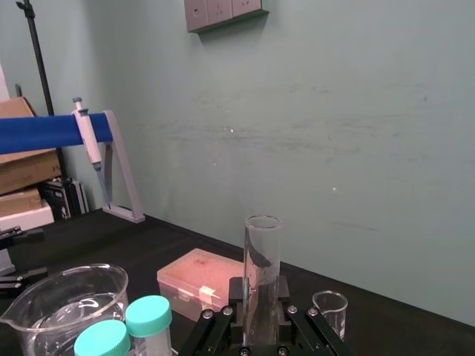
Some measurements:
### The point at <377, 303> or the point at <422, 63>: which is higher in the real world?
The point at <422, 63>.

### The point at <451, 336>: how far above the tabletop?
Around 0.0 cm.

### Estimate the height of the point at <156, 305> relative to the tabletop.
Around 12.7 cm.

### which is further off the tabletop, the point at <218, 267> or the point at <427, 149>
The point at <427, 149>.

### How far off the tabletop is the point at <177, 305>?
Around 1.7 cm.

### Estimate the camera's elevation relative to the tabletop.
Around 28.2 cm.

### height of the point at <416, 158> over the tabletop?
Around 14.3 cm.

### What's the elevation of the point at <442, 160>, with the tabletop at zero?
Around 14.3 cm.

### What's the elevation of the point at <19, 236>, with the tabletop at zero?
Around 12.3 cm.

